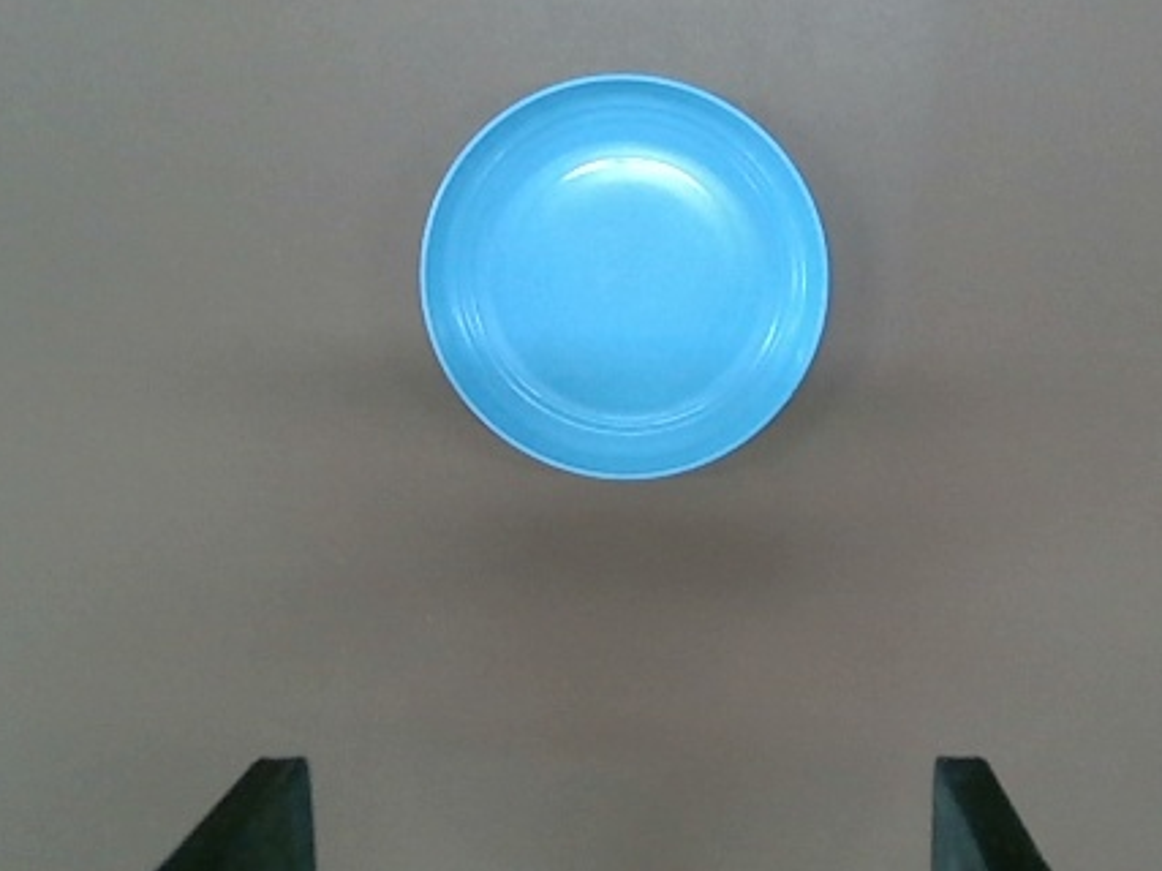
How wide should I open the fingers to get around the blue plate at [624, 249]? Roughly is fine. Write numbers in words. One hundred ninety-six millimetres
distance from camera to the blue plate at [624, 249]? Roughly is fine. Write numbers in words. Five hundred twenty-four millimetres
